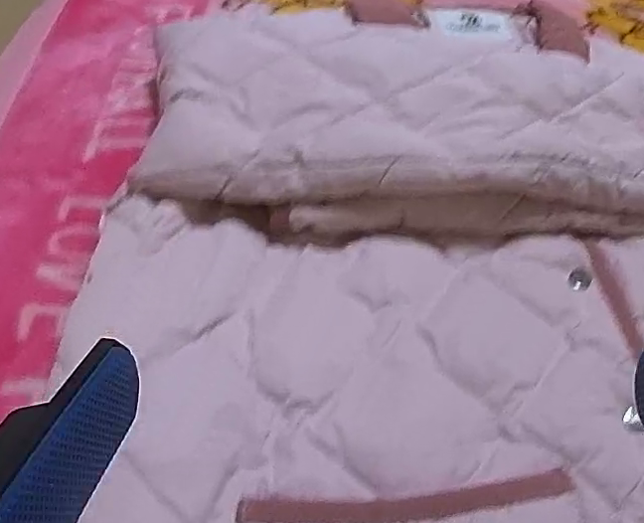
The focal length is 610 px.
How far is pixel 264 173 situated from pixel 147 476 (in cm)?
17.4

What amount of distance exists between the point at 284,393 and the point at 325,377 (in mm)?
21

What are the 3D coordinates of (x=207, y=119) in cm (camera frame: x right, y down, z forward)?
(-6.9, -8.2, 35.0)

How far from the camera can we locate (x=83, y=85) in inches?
18.88

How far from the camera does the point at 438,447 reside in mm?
254

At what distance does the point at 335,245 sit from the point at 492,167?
0.10 metres

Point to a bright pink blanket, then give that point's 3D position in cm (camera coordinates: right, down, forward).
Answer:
(7, 224), at (-20.8, -1.9, 36.7)

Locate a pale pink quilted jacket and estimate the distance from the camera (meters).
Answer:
[385, 423], 0.263 meters

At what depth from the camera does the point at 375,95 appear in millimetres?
372

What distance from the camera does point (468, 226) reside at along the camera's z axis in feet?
1.16

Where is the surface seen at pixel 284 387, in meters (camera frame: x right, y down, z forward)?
(-0.017, 0.057, 0.276)

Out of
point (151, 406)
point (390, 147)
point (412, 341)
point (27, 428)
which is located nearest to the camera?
point (27, 428)

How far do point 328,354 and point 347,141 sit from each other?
0.12 metres

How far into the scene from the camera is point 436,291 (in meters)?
0.32

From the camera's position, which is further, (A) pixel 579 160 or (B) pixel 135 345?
(A) pixel 579 160

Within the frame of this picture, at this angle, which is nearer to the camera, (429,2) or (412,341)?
(412,341)

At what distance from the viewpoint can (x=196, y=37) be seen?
40.8cm

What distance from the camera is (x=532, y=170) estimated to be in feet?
1.09

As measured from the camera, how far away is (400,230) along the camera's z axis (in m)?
0.36
